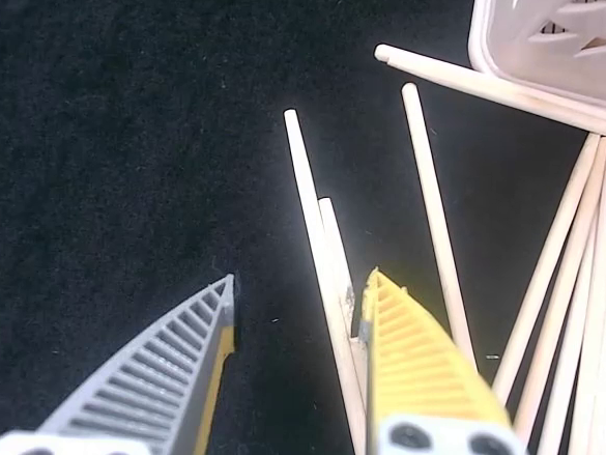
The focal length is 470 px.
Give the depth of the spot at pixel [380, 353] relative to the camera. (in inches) 4.2
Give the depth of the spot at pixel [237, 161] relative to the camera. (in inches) 6.8
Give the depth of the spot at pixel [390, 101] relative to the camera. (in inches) 7.3
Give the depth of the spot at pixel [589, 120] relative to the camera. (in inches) 7.3
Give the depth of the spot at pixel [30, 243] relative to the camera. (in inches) 6.3
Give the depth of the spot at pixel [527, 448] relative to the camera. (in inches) 6.3
